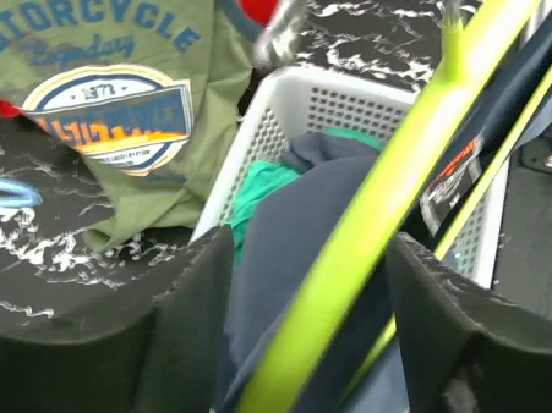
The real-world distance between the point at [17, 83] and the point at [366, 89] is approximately 34.5 centimetres.
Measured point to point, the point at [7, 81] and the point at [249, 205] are 26.1 centimetres apart.
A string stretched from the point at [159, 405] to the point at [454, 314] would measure 5.3 centimetres.
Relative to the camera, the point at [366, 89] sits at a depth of 49.1 centimetres.
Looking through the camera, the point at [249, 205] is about 47.0 centimetres away.
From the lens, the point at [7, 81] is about 47.4 centimetres away.
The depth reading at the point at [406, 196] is 11.0 centimetres.
